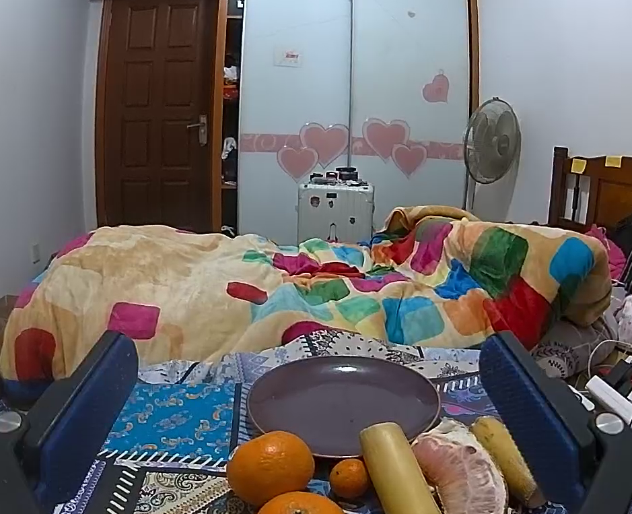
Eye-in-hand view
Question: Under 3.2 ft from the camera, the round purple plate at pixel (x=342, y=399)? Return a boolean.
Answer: true

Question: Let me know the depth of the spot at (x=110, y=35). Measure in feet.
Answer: about 7.7 ft

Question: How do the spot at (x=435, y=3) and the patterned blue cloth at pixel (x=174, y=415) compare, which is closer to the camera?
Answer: the patterned blue cloth at pixel (x=174, y=415)

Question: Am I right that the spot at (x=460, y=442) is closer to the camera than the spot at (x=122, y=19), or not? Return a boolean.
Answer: true

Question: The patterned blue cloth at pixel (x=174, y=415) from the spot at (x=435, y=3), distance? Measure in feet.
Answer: about 8.4 ft

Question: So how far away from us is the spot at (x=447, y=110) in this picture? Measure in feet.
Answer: about 7.5 ft

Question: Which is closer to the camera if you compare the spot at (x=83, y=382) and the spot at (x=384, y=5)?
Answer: the spot at (x=83, y=382)

